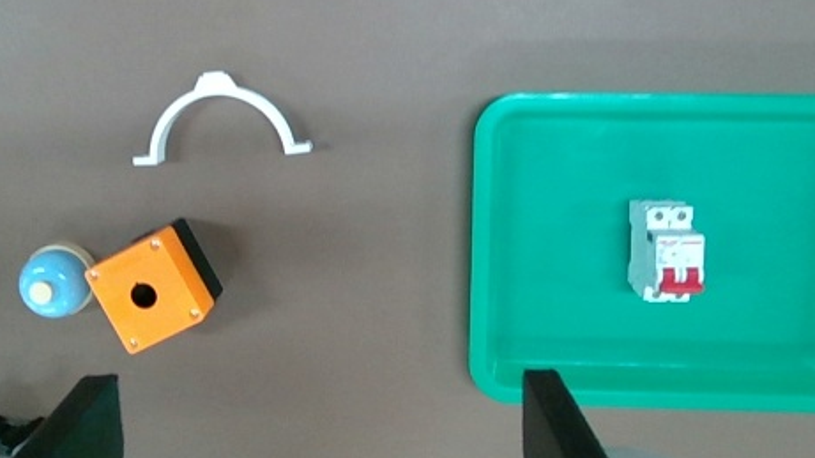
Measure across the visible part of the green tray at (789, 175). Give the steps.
True span ~ 25.9 cm
Edge pixels: (681, 406), (688, 95)
Apparent span = sqrt((688 - 681)**2 + (406 - 95)**2) = 311 px
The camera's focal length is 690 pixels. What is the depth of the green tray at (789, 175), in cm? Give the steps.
Depth = focal length * true span / apparent span = 690 * 25.9 / 311 = 57.5 cm
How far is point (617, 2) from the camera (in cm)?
55.1
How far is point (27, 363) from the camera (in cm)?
62.7
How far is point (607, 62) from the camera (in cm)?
55.8
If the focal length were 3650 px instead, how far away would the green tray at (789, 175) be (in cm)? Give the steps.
Depth = focal length * true span / apparent span = 3650 * 25.9 / 311 = 304.0 cm
